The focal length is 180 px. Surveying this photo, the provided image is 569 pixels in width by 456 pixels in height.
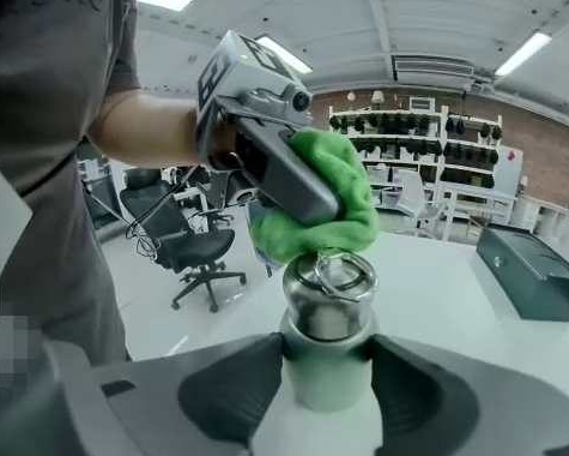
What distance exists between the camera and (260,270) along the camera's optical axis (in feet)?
5.921

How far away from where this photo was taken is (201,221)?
2389 millimetres

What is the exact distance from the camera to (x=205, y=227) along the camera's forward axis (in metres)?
2.254

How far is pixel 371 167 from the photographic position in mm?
2983

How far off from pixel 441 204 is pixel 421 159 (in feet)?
4.359

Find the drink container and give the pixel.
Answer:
(324, 354)

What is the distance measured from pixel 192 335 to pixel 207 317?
0.181 metres

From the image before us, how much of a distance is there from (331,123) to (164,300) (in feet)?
12.029

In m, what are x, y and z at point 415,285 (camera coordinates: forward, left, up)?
(0.241, -0.215, -0.093)

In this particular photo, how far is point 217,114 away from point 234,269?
6.176ft

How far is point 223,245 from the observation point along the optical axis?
4.534 ft

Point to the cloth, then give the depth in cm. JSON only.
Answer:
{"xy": [357, 204], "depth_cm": 10.6}

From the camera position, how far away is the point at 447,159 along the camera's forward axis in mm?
2171

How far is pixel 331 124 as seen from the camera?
3.168m

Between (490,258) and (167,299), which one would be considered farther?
(167,299)

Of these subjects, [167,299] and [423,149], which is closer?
[167,299]

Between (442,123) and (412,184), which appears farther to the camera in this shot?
(442,123)

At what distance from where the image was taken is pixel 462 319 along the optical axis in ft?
0.494

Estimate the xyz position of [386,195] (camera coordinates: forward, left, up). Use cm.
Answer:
(290.3, -179.1, 63.4)
